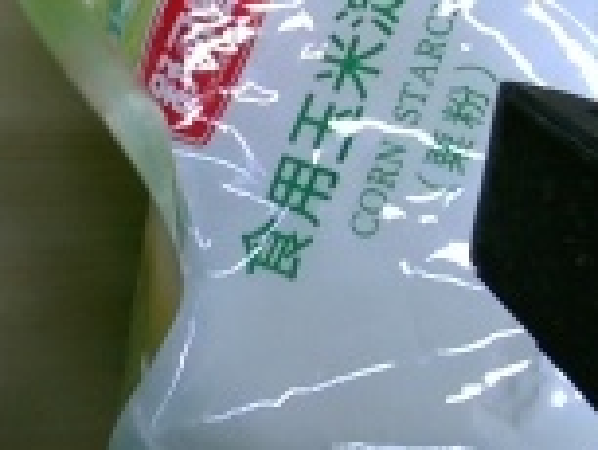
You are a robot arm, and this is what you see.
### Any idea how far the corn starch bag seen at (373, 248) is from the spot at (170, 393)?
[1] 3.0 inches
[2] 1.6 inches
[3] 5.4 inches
2

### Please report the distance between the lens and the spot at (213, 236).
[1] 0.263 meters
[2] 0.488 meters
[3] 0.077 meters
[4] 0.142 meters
4

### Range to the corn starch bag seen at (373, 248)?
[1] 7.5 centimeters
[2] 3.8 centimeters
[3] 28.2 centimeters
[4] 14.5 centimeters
4

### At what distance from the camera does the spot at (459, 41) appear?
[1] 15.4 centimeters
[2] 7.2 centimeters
1

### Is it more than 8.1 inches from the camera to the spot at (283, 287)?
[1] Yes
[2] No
2

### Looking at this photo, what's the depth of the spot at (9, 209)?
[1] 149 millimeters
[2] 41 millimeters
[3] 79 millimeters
1

